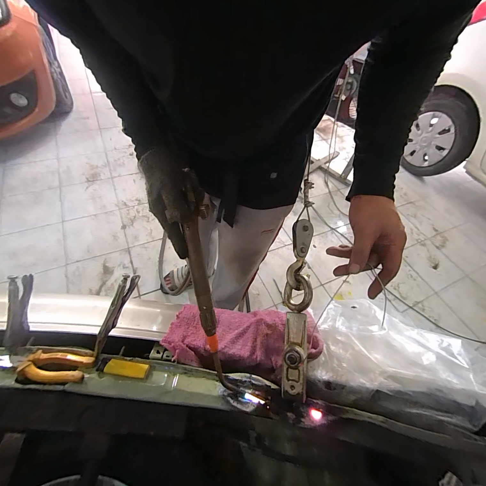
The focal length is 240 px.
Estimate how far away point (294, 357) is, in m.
0.379
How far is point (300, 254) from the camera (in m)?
0.445
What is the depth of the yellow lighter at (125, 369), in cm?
40.0
